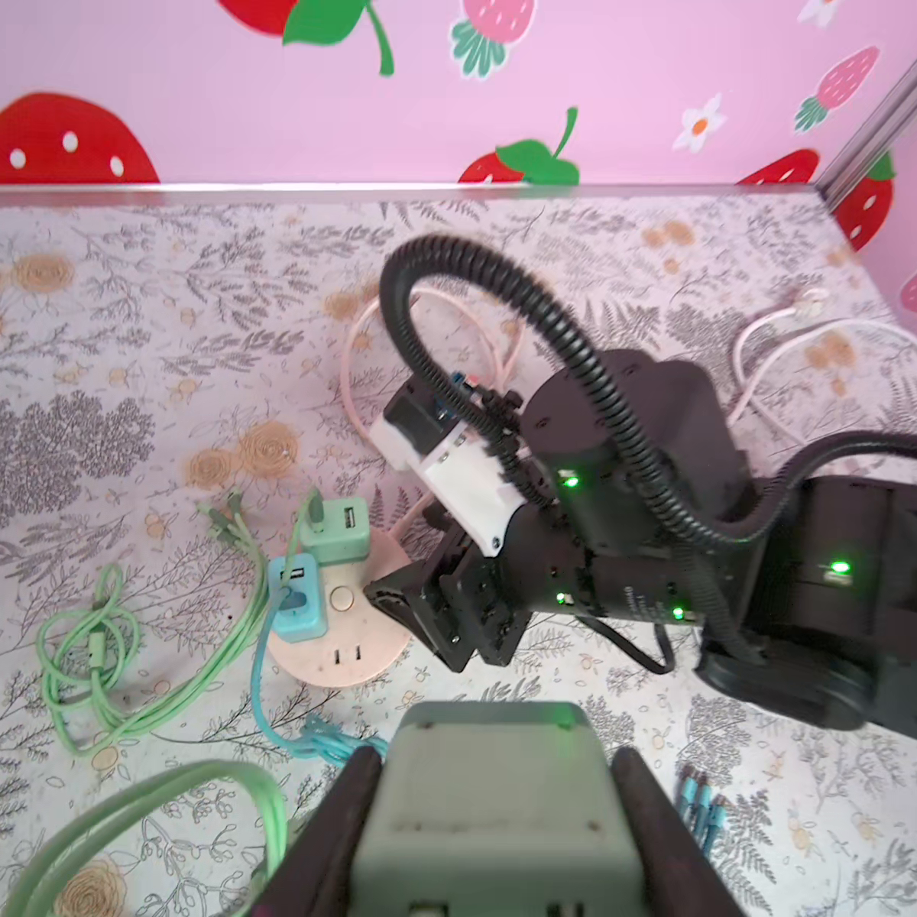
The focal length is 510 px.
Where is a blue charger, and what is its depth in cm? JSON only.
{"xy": [298, 609], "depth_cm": 27.7}
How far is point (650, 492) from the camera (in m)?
0.16
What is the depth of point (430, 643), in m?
0.27
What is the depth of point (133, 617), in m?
0.32
